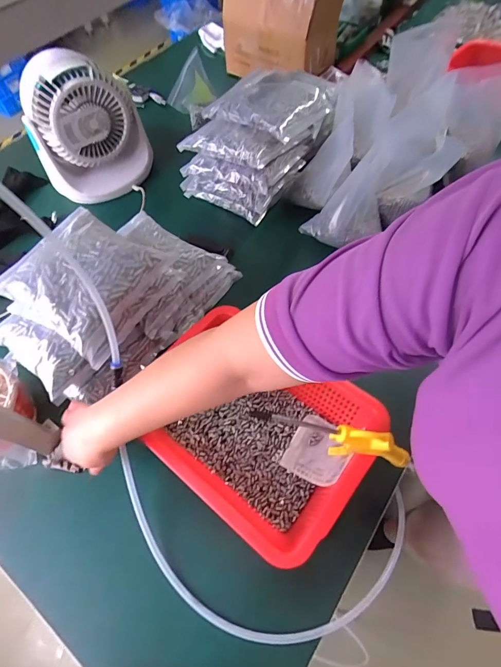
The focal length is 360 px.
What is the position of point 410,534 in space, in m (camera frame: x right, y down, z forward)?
(0.326, 0.410, 0.739)

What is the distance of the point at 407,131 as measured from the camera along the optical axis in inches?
25.60

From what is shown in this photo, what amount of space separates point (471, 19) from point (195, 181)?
1.04m

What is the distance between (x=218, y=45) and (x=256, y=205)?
36.88 inches

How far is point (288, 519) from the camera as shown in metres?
0.48

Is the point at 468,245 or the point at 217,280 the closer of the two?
the point at 468,245

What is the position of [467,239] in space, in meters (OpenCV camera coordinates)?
(0.116, -0.051, 0.194)

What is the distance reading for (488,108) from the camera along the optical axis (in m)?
0.70

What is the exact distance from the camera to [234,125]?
727mm

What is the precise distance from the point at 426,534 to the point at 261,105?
2.914ft

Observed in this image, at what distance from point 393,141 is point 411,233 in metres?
0.54

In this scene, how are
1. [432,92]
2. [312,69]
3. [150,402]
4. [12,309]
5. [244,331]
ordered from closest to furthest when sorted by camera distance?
1. [244,331]
2. [150,402]
3. [12,309]
4. [432,92]
5. [312,69]

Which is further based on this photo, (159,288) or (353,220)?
(353,220)

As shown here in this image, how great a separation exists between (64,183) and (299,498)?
0.82 metres

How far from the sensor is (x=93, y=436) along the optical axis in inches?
15.18

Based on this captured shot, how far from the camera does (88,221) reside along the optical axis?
1.831 feet

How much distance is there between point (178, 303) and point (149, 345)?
82mm

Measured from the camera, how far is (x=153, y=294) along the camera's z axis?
1.791ft

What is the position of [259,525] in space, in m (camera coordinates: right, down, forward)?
(0.012, 0.253, 0.476)

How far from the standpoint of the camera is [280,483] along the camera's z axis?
0.50 meters

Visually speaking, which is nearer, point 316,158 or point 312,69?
point 316,158

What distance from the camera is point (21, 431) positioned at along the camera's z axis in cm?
47.0

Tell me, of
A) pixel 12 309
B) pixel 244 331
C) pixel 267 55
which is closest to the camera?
pixel 244 331
